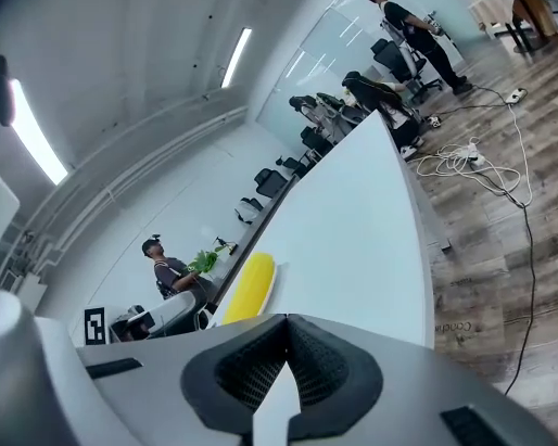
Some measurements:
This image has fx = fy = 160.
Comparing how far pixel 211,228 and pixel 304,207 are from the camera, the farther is pixel 211,228.
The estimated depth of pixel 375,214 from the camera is 169 mm.
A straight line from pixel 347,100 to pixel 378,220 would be 3479 mm long.
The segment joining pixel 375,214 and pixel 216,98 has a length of 5060 mm.
